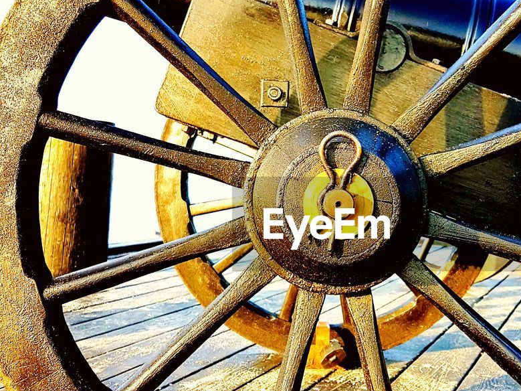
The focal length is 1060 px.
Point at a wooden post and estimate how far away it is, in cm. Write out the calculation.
Position in the image: (73, 205)
Endpoints: (73, 270), (75, 143)
Apparent size = sqrt((75 - 73)^2 + (270 - 143)^2) = 127 px
True size ≈ 58.2 cm
Depth = focal length * true size / apparent size = 1060 * 58.2 / 127 = 485.8 cm
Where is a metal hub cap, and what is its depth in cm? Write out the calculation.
Position in the image: (332, 184)
Endpoints: (287, 124), (386, 277)
Apparent size = sqrt((386 - 287)^2 + (277 - 124)^2) = 182 px
True size ≈ 40.8 cm
Depth = focal length * true size / apparent size = 1060 * 40.8 / 182 = 237.6 cm
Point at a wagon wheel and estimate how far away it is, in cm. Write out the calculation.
Position in the image: (280, 322)
Endpoints: (159, 224), (434, 322)
Apparent size = sqrt((434 - 159)^2 + (322 - 224)^2) = 292 px
True size ≈ 102.0 cm
Depth = focal length * true size / apparent size = 1060 * 102.0 / 292 = 370.3 cm
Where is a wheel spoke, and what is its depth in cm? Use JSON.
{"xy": [376, 7], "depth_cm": 238.7}
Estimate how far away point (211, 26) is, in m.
2.976
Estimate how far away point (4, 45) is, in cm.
233.2
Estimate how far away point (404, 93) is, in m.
2.938
